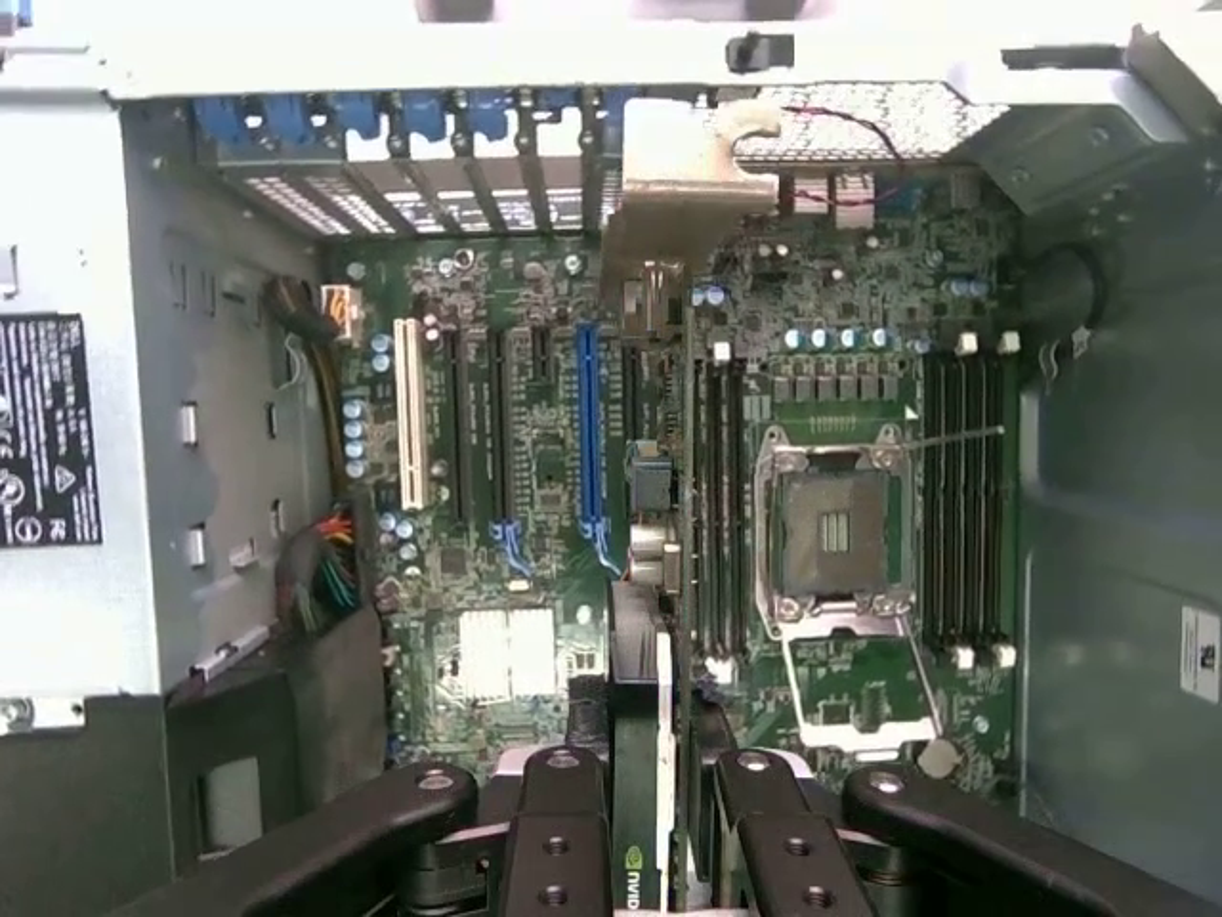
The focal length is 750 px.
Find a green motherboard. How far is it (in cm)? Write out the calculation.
Pixel: (837, 333)
Opposite edges: (354, 484), (1012, 484)
Size in pixels = 1012 − 354 = 658 px
True size ≈ 31.4 cm
Depth = focal length × true size / size in pixels = 750 × 31.4 / 658 = 35.8 cm
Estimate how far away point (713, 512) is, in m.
0.357
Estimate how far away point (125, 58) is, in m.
0.197
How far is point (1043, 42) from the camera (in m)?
0.217
